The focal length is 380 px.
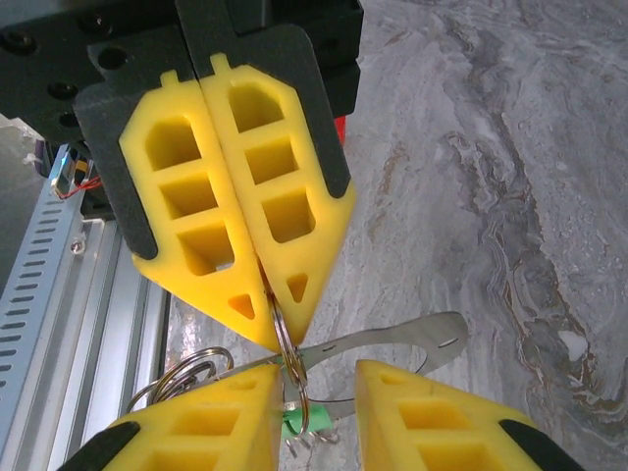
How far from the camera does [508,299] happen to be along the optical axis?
0.955ft

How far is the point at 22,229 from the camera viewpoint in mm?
342

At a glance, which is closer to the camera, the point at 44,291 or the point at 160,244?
the point at 160,244

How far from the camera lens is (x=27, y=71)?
8.9 cm

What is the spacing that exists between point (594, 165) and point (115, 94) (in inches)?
16.58

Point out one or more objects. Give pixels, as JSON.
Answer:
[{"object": "keyring", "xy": [287, 345]}]

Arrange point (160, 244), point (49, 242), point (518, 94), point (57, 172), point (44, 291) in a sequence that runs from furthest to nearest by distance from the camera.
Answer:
point (518, 94), point (57, 172), point (49, 242), point (44, 291), point (160, 244)

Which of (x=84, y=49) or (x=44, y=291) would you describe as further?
(x=44, y=291)

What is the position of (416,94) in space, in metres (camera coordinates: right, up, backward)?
(0.114, 0.159, -0.429)

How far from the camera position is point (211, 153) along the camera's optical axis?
8.2 centimetres

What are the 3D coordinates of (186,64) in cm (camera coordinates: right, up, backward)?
(-2.9, 3.8, -8.5)

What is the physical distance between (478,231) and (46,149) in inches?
17.08

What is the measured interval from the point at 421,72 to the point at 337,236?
16.94 inches

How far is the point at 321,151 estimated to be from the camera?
0.086 m

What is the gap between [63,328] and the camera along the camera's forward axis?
0.289m

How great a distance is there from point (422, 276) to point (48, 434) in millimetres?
283

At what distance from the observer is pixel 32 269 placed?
0.318 meters

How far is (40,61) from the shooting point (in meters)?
0.087
